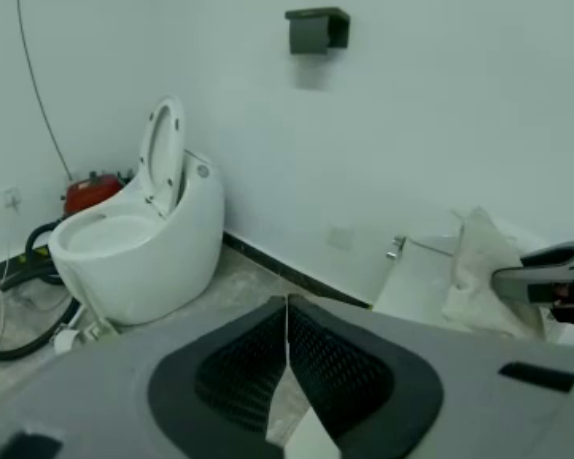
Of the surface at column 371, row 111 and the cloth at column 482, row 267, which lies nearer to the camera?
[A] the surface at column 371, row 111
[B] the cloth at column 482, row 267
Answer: [B] the cloth at column 482, row 267
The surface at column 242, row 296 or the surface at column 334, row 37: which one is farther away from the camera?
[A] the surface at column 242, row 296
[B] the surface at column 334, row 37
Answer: [A] the surface at column 242, row 296
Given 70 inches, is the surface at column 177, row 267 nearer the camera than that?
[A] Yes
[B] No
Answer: [A] Yes
